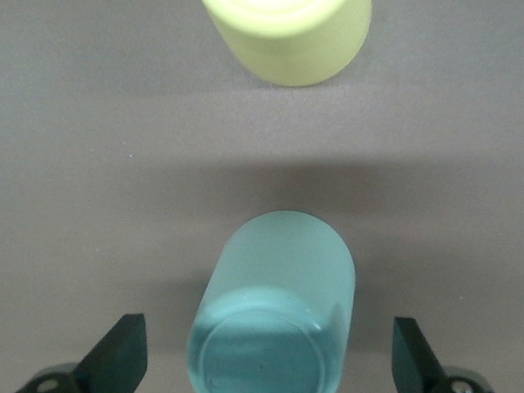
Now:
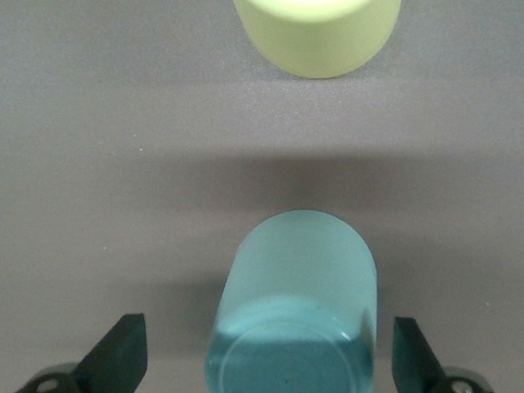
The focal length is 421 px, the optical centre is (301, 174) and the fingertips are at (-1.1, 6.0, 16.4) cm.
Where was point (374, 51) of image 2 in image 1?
[346, 60]
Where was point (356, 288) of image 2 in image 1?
[331, 282]
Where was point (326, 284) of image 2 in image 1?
[300, 278]
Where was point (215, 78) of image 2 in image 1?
[200, 87]
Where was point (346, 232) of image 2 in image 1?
[325, 231]
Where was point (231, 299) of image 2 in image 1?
[210, 292]
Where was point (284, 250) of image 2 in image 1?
[263, 248]
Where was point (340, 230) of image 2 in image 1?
[319, 229]
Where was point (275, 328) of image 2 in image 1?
[250, 317]
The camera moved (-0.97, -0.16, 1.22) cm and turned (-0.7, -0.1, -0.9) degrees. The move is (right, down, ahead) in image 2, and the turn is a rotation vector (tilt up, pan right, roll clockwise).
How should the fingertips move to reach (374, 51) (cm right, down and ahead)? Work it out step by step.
In image 1: (346, 60)
Lens distortion: small
Corrected for the turn = (346, 60) rotated by (0.7, 0.1, 0.9) degrees = (349, 55)
Parallax in x = 349 - 374 = -25 px
Pixels from centre = 349 - 301 = 48 px
Depth = (focal length * move right - pixels from centre * move ahead) / parallax = (421 * (-0.97) - 48 * 1.22) / (-25) = (-408.37 - 58.56) / (-25) = -466.93 / (-25) = 18.7 cm
Right of the camera = (x - centre x) * depth / focal length = (374 - 301) * 18.7 / 421 = 3.2 cm
Down from the camera = (y - centre y) * depth / focal length = (51 - 174) * 18.7 / 421 = -5.5 cm
Offset = (right, down, depth) - fingertips = (3.2, -5.5, 18.7) - (-1.1, 6.0, 16.4) = (4.3, -11.5, 2.3) cm
Is that point where the fingertips would close? no
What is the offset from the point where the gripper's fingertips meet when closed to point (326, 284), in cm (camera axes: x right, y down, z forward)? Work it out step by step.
In image 1: (300, 278)
Lens distortion: small
Corrected for the turn = (300, 278) rotated by (0.7, 0.1, 0.9) degrees = (299, 273)
Parallax in x = 299 - 326 = -27 px
Pixels from centre = 299 - 301 = -2 px
Depth = (focal length * move right - pixels from centre * move ahead) / parallax = (421 * (-0.97) - (-2) * 1.22) / (-27) = (-408.37 - (-2.44)) / (-27) = -405.93 / (-27) = 15.0 cm
Right of the camera = (x - centre x) * depth / focal length = (326 - 301) * 15.0 / 421 = 0.9 cm
Down from the camera = (y - centre y) * depth / focal length = (284 - 174) * 15.0 / 421 = 3.9 cm
Offset = (right, down, depth) - fingertips = (0.9, 3.9, 15.0) - (-1.1, 6.0, 16.4) = (2.0, -2.1, -1.4) cm
Is that point where the fingertips would close? no
